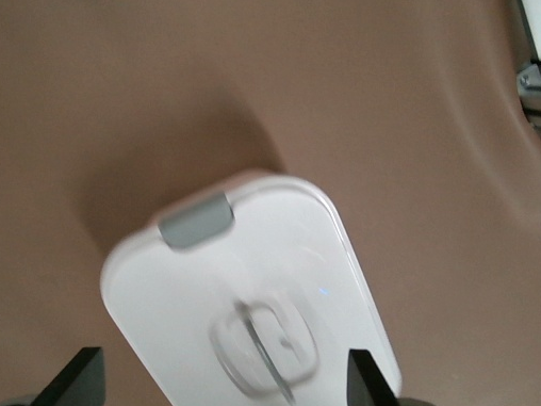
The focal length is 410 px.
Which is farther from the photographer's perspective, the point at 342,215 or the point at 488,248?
the point at 488,248

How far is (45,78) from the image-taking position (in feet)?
1.465

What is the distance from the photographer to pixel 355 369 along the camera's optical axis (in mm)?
138

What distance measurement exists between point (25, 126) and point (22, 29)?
103mm

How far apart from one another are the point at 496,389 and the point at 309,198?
582mm

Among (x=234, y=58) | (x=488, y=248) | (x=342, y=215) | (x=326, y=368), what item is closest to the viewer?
(x=326, y=368)

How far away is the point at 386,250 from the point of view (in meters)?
0.583

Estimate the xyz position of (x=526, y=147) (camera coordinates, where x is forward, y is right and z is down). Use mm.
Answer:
(566, 342, -74)

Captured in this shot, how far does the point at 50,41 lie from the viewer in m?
0.436

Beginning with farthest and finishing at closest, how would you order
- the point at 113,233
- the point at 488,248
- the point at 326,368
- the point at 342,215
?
the point at 488,248 → the point at 342,215 → the point at 113,233 → the point at 326,368

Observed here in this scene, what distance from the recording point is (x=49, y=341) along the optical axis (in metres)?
0.550

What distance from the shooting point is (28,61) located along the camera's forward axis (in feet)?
1.439

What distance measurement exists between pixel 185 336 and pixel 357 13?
1.309 feet

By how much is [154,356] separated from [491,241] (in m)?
0.488

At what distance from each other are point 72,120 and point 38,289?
0.229 metres

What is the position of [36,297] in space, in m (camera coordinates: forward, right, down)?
(0.526, -0.310, 0.126)

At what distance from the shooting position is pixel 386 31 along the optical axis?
48.9cm

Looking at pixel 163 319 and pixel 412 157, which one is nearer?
pixel 163 319

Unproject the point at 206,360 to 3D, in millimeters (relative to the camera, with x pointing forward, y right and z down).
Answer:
(415, -66, 162)

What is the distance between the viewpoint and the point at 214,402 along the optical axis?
0.434 metres

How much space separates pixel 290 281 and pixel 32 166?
331 millimetres

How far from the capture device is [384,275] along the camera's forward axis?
596 mm

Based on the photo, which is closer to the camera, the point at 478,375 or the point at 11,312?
the point at 11,312
